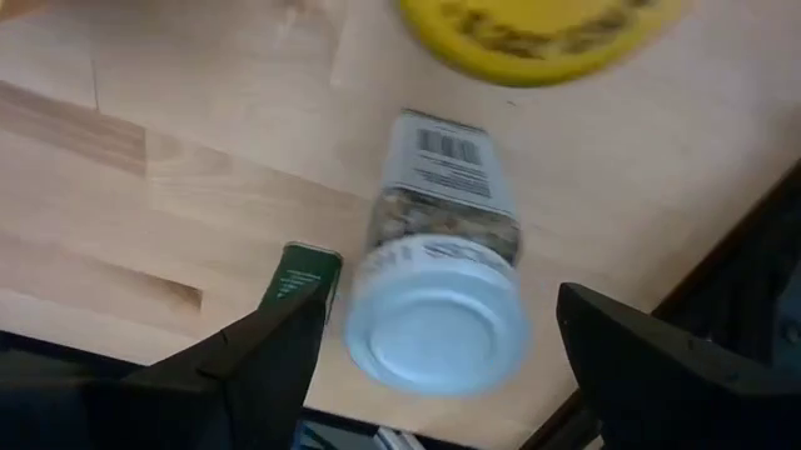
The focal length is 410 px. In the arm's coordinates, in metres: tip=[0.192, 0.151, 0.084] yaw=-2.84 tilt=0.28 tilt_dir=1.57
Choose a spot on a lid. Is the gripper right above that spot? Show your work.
Lid: pixel (438, 333)
Spot straight below the gripper: (442, 295)
Error right in the picture: about -0.001 m
Error up in the picture: about 0.003 m
Picture right, in the arm's axes = (cos(yaw), sin(yaw)) = (cos(-2.84), sin(-2.84)) = (-0.955, -0.297)
Picture up, in the arm's axes = (-sin(yaw), cos(yaw)) = (0.297, -0.955)
Move = error right * picture right + error up * picture up = -0.001 * (-0.955, -0.297) + 0.003 * (0.297, -0.955) = (0.002, -0.003) m
New position = tip + move = (0.192, 0.151) + (0.002, -0.003) = (0.194, 0.148) m
Distance to move = sqrt(0.002^2 + (-0.003)^2) = 0.004 m
Lined up (within 0.02 m)? 0.004 < 0.02, so yes
